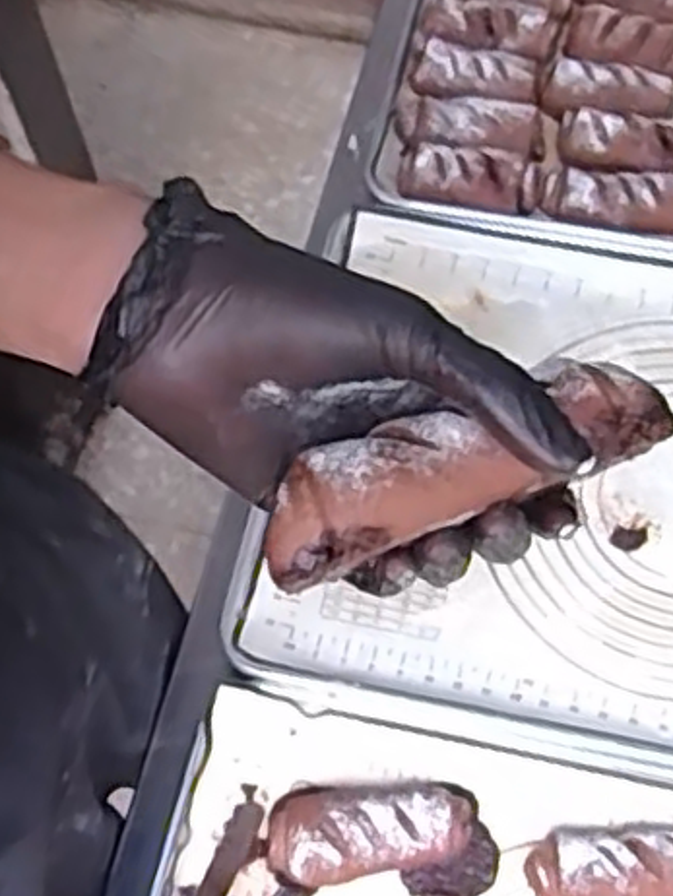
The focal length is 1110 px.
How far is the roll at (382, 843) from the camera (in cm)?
70.7
